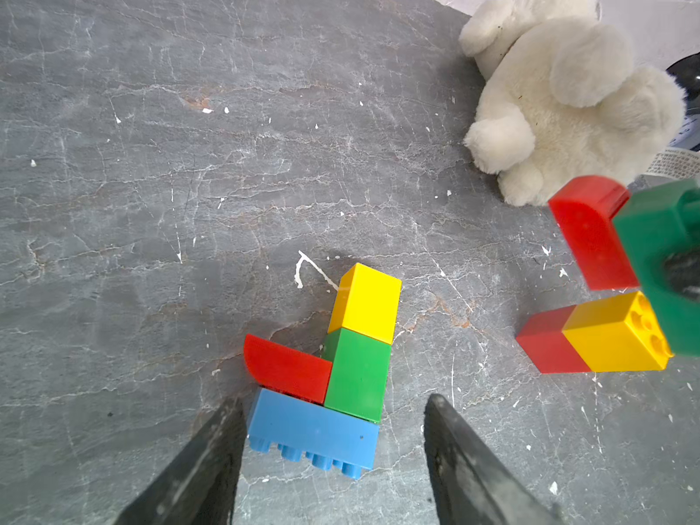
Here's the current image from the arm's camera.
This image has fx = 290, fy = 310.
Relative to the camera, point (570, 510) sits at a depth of 21.5 cm.
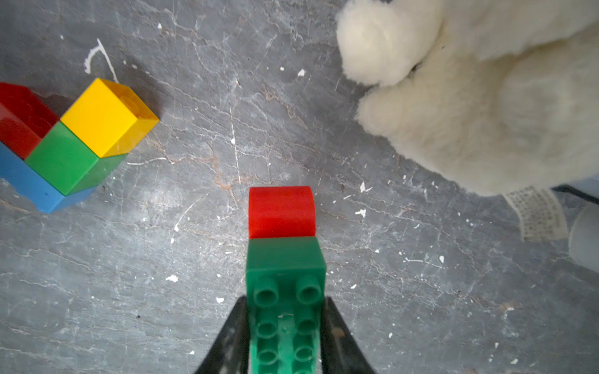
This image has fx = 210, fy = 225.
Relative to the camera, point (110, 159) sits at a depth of 15.8 cm.
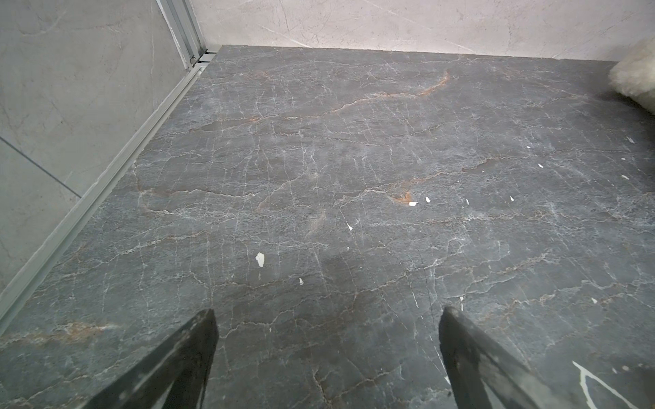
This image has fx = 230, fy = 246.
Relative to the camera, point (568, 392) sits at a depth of 12.4 cm.
